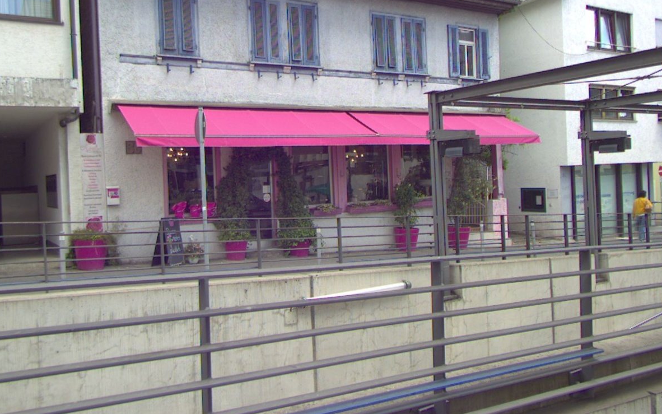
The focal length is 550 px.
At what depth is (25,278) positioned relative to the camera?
29.1 feet

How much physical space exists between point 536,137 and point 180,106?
13849 millimetres

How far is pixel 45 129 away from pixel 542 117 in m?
16.4

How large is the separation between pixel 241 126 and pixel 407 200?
5.82 metres

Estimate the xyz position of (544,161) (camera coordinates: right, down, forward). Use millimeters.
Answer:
(7425, -1585, 20459)

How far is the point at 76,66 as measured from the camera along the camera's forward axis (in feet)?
41.5

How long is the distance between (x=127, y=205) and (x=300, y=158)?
722 cm

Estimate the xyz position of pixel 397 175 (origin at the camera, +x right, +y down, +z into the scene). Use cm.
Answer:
(182, -86, 1567)

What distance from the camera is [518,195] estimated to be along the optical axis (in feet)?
70.3

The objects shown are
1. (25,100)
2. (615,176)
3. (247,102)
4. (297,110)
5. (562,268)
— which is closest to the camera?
(562,268)

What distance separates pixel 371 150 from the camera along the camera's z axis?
1951 centimetres

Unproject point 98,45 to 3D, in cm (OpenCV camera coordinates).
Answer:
(-484, -324, 1087)

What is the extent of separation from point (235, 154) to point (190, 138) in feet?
7.01

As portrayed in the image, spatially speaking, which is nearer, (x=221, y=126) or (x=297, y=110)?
(x=221, y=126)

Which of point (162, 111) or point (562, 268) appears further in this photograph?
point (162, 111)

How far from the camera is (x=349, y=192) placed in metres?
17.9

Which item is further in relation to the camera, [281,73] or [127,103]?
[281,73]

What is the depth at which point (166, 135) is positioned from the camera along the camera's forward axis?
33.9ft

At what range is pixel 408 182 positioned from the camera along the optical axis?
15.4 metres

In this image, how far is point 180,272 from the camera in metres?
10.0

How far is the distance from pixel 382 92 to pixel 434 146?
9.23 m

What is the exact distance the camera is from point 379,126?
45.2 ft

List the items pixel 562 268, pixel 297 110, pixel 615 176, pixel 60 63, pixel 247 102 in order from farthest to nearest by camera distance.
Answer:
pixel 615 176, pixel 297 110, pixel 247 102, pixel 60 63, pixel 562 268
